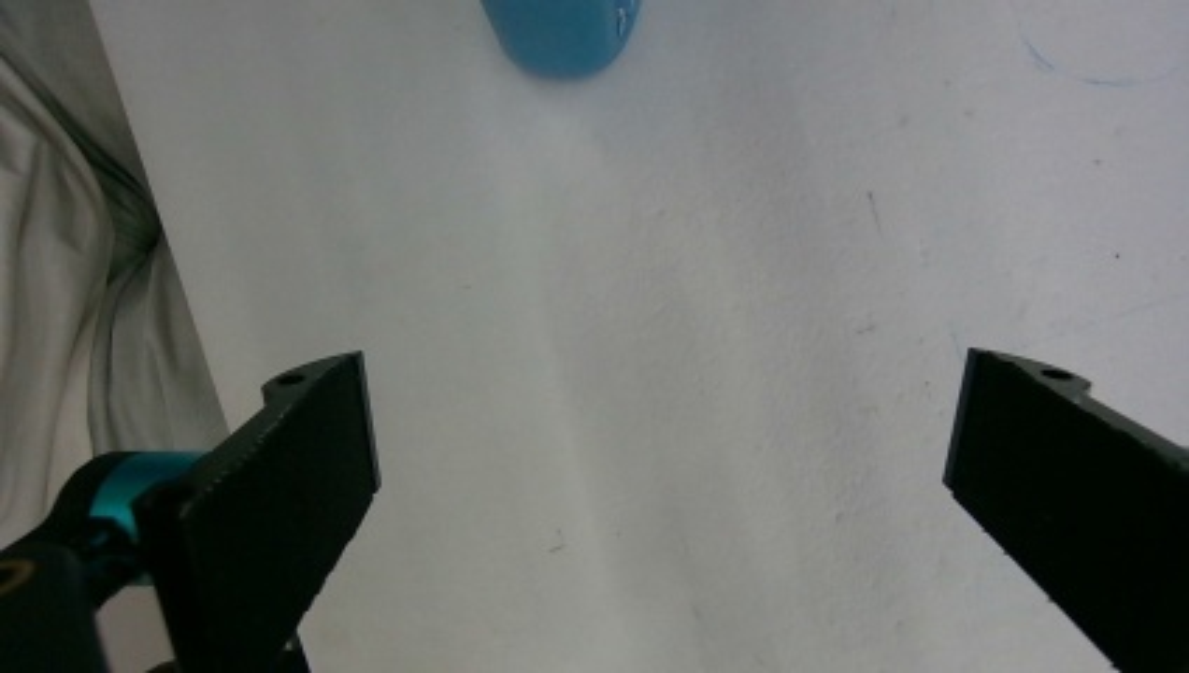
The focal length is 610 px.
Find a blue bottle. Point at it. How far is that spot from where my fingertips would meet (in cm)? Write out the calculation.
Where the fingertips would meet: pixel (641, 371), depth ≈ 11.2 cm
Blue bottle: pixel (562, 35), depth ≈ 17.3 cm
Ahead = object depth - fingertip depth = 17.3 - 11.2 = 6.1 cm
Right of the fingertips ≈ -1.8 cm
Down from the fingertips ≈ -9.2 cm
Straight-line distance = √(ahead² + right² + down²) = √(6.1² + (-1.8)² + (-9.2)²) = 11.2 cm
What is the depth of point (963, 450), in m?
0.09
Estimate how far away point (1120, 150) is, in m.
0.20
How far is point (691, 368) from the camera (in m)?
0.21
